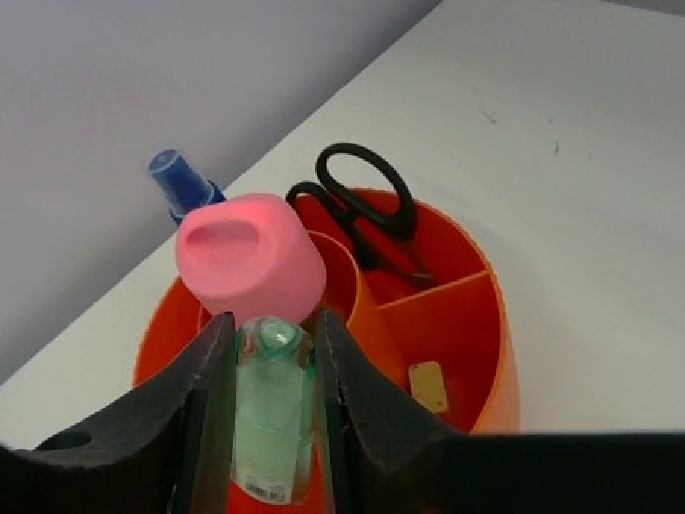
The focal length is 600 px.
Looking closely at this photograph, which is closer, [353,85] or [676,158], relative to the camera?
[676,158]

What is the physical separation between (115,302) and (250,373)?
0.961ft

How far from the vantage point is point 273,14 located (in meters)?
0.43

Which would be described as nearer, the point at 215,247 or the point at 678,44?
the point at 215,247

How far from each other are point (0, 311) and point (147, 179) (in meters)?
0.14

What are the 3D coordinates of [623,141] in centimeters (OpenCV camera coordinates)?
(15.8, -6.5, 34.7)

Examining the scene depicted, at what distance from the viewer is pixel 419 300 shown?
21.9 cm

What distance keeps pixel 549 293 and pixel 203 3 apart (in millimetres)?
287

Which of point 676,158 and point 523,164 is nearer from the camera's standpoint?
point 676,158

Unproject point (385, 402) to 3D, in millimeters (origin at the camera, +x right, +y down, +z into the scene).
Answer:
(6, 22, 91)

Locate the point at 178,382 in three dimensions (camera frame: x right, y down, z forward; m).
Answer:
(-0.027, 0.021, 0.098)

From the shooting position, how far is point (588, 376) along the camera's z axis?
0.27 meters

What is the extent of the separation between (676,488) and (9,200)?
0.41m

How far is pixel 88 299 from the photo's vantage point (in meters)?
0.44

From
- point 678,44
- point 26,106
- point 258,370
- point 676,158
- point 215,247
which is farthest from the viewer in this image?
point 678,44

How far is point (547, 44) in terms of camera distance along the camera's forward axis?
0.42 meters

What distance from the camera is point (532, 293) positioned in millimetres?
308

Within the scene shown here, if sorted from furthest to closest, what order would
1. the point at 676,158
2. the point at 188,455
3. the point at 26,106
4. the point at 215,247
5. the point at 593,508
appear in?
1. the point at 26,106
2. the point at 676,158
3. the point at 215,247
4. the point at 188,455
5. the point at 593,508

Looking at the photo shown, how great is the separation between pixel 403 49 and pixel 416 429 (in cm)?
44.0

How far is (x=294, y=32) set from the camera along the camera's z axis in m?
0.45

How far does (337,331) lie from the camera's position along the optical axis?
0.13 metres

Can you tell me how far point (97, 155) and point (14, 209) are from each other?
6.5cm

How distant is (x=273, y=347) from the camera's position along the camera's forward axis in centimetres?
14.8
